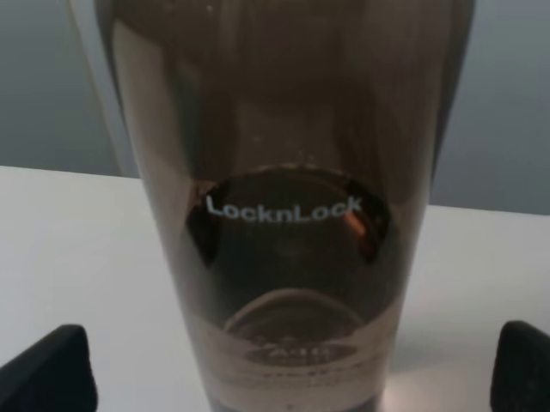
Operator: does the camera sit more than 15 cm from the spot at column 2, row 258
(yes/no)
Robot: yes
